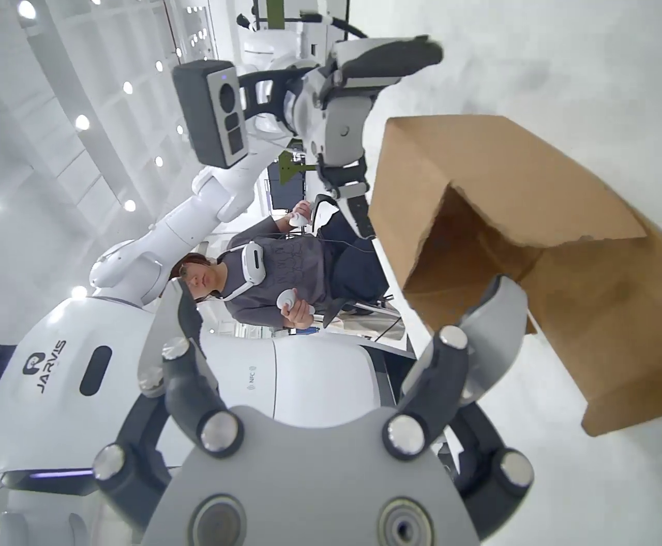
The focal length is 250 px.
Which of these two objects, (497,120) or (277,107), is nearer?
(497,120)

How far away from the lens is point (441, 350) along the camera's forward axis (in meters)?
0.07

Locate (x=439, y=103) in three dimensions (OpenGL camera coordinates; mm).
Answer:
(108, 143, -221)

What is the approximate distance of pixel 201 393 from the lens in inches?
2.50

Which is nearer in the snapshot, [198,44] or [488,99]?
[488,99]

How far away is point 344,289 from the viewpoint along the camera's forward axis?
0.87m

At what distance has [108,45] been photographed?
3979mm

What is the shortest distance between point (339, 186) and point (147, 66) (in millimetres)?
7193

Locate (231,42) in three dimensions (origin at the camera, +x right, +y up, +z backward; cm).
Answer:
(-209.7, 497.1, -543.8)

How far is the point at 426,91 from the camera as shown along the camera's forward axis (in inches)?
9.42

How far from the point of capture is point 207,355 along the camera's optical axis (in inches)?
16.27

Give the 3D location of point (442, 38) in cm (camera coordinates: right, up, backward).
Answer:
(10.5, 19.2, -20.1)

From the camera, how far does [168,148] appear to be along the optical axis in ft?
18.78

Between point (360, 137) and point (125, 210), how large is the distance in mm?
5968

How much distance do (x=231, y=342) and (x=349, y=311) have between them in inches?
26.41

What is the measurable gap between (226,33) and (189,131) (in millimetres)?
7458

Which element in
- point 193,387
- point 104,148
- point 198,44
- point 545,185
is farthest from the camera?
point 198,44

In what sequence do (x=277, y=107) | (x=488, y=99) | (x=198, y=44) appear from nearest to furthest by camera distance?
(x=488, y=99)
(x=277, y=107)
(x=198, y=44)

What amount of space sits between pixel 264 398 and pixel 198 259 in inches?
25.13

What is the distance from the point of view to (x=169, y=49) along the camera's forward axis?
5.46 m

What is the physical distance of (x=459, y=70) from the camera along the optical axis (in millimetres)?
187

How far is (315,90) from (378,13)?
0.26m

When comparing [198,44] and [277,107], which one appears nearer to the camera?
[277,107]
